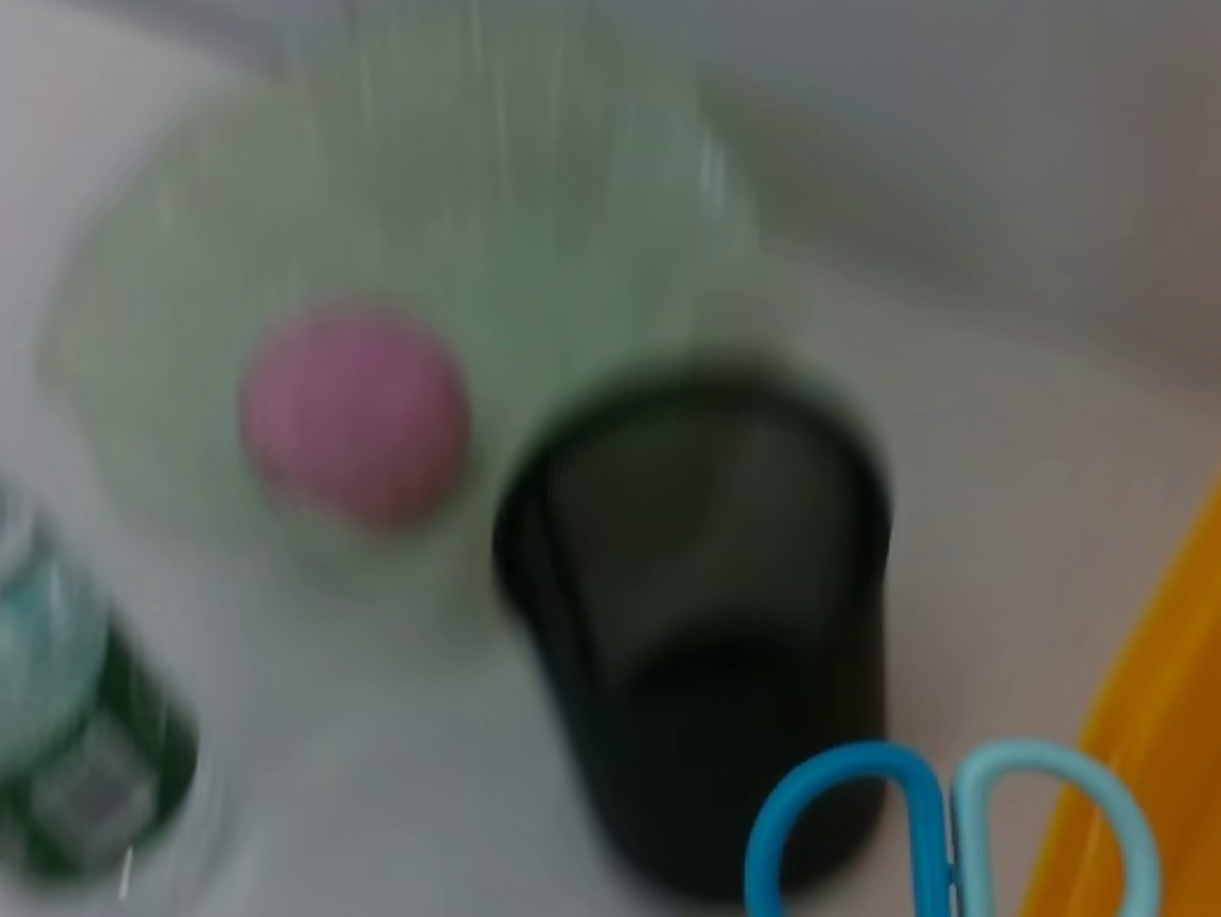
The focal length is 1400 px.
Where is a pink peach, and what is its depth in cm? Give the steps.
Position in the image: (353, 416)
Edge pixels: (249, 365), (468, 459)
Span in the image = √((468 - 249)² + (459 - 365)²) = 238 px
True span ≈ 6.8 cm
Distance = focal length · true span / span in the image = 1400 · 6.8 / 238 = 40.0 cm
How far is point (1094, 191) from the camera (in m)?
0.39
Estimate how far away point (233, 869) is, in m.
0.38
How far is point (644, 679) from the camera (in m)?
0.38
